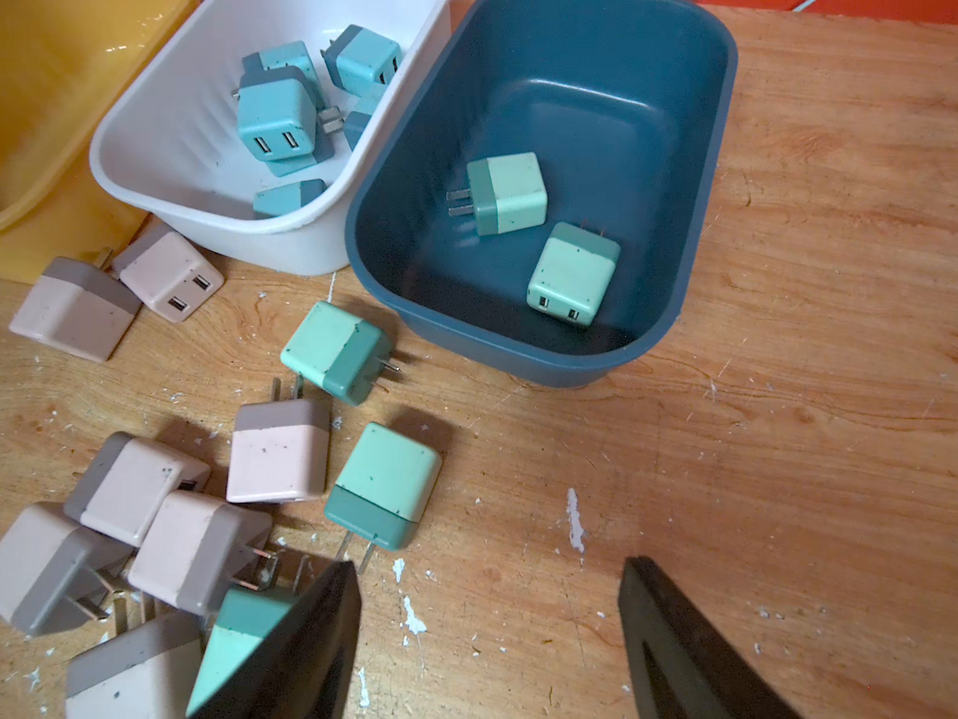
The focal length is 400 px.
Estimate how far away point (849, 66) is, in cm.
31.7
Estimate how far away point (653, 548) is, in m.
0.199
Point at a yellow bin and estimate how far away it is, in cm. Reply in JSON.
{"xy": [31, 66], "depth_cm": 32.1}
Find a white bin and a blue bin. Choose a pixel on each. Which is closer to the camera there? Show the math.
White bin: at (171, 161), depth ≈ 27.2 cm
Blue bin: at (591, 83), depth ≈ 30.7 cm
Compare the depths: 27.2 < 30.7
Closer: white bin
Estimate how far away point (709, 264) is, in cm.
25.7
